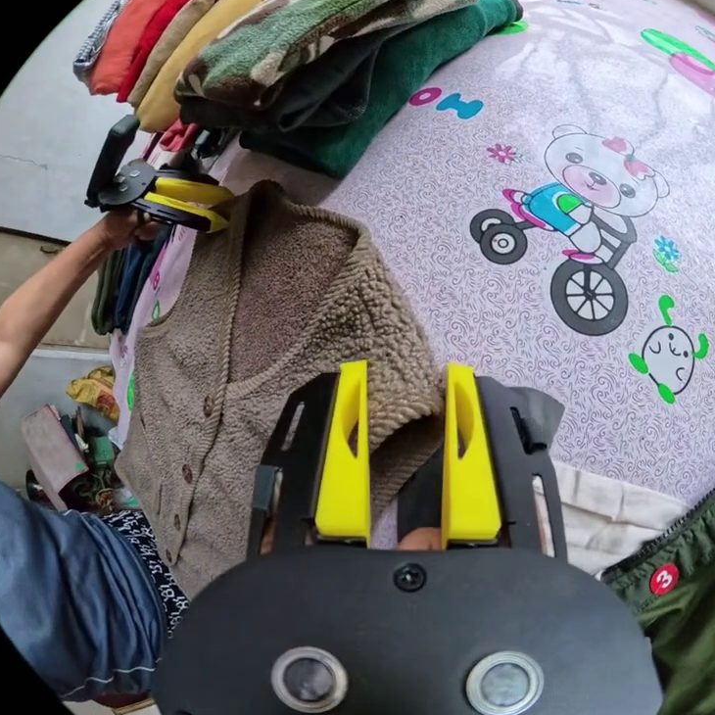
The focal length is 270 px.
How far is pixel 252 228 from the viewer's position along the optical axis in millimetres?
285

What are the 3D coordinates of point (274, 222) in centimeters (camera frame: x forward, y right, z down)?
(26.3, -8.9, -13.7)

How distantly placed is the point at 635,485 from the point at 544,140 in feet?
0.849

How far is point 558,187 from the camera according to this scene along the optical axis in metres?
0.139

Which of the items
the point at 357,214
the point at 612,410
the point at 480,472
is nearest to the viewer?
the point at 480,472

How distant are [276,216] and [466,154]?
190mm

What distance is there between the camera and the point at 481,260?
167 mm

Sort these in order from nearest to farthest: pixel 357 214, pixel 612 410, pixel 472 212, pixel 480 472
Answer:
pixel 480 472, pixel 612 410, pixel 472 212, pixel 357 214

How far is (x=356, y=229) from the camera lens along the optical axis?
0.204m

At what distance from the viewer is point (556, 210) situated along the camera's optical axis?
140mm

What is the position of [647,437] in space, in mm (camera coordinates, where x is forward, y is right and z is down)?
(98, 168, 47)

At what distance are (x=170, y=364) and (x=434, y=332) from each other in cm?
34.1

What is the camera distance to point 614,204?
117mm

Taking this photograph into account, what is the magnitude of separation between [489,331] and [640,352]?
99mm

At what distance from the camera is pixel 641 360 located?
0.106 m

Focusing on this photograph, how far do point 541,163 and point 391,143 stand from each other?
5.54 inches

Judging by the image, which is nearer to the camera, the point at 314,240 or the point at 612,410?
the point at 612,410

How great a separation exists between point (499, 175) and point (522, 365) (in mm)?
145

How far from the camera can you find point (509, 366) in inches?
5.94

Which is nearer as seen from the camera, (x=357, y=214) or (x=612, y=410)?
(x=612, y=410)

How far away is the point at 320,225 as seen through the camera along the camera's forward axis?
9.04 inches

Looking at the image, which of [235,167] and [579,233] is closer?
[579,233]

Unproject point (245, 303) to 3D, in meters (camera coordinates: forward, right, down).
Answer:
(0.275, -0.117, -0.056)
